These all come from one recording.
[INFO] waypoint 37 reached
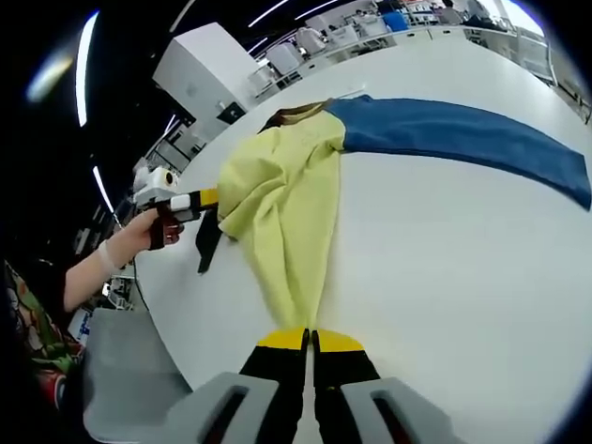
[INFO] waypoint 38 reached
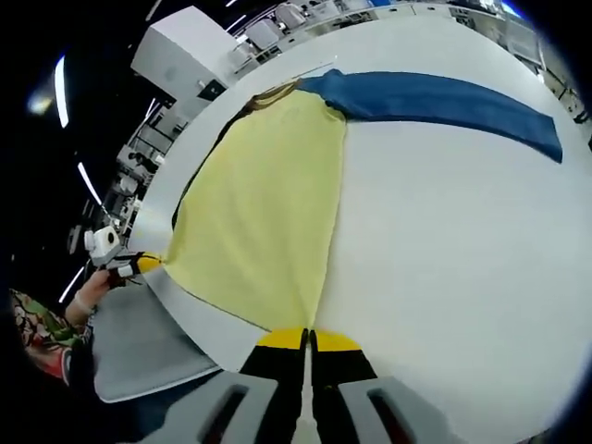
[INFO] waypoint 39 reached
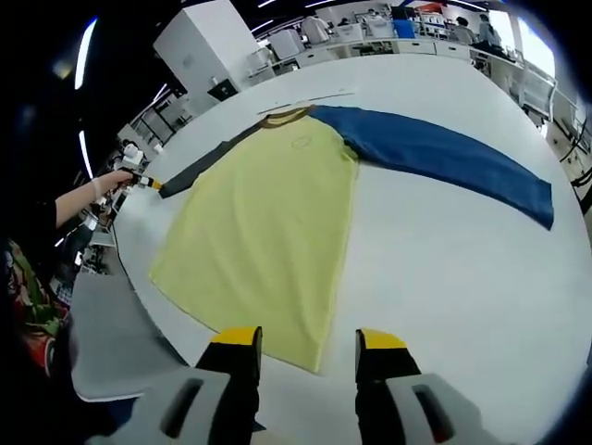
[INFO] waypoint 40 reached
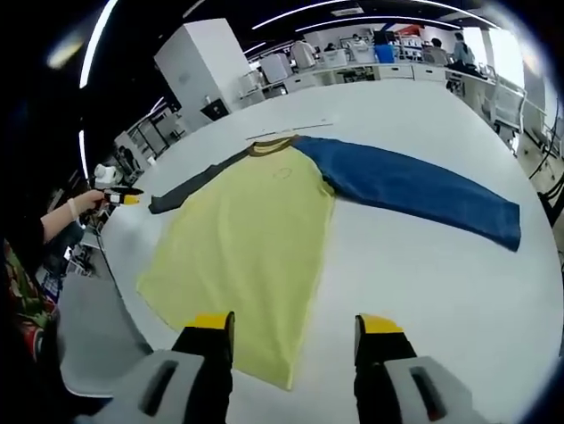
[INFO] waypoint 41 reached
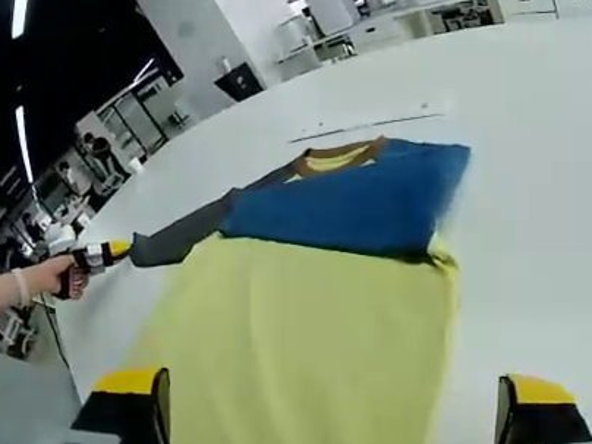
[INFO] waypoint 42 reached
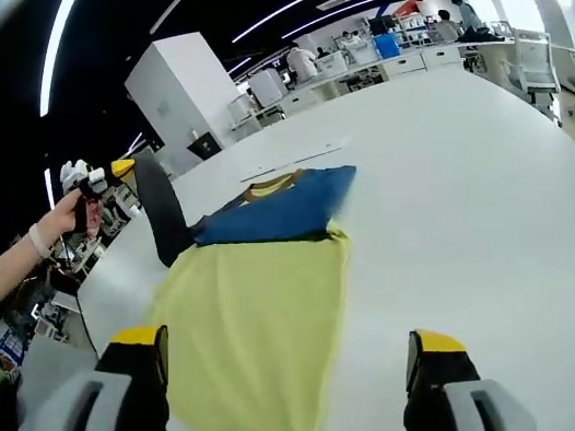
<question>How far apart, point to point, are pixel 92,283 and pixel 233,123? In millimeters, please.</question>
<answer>2383</answer>
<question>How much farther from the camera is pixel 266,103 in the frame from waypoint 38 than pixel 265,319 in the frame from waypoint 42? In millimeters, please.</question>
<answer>118</answer>
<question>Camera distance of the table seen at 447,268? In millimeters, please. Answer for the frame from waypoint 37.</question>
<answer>91</answer>
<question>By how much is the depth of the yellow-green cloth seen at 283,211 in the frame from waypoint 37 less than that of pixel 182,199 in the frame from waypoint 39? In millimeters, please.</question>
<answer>170</answer>
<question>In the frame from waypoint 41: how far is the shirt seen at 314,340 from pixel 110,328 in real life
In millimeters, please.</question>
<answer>369</answer>
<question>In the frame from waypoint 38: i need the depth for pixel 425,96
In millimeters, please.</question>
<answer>144</answer>
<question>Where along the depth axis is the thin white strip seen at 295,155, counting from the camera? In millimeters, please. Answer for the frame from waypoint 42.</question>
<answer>543</answer>
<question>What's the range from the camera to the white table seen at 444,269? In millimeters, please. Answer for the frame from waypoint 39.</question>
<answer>126</answer>
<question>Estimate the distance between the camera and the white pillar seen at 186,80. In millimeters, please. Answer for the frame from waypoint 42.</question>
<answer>2386</answer>
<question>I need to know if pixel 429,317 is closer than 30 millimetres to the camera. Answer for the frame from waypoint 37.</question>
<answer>No</answer>
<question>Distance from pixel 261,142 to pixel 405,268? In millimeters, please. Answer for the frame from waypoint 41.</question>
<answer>504</answer>
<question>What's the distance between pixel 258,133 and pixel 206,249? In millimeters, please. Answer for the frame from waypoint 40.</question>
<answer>420</answer>
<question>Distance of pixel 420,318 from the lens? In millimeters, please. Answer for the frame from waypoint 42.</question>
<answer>137</answer>
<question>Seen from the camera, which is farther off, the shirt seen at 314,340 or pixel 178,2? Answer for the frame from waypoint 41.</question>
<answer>pixel 178,2</answer>
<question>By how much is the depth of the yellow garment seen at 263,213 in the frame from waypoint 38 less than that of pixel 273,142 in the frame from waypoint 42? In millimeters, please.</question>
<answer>594</answer>
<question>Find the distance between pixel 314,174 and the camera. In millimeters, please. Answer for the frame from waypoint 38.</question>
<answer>171</answer>
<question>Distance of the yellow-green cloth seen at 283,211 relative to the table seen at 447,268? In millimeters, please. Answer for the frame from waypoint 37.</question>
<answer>159</answer>
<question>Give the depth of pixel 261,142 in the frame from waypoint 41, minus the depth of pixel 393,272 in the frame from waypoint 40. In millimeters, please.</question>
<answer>508</answer>
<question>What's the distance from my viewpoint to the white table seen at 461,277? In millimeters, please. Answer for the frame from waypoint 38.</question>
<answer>88</answer>
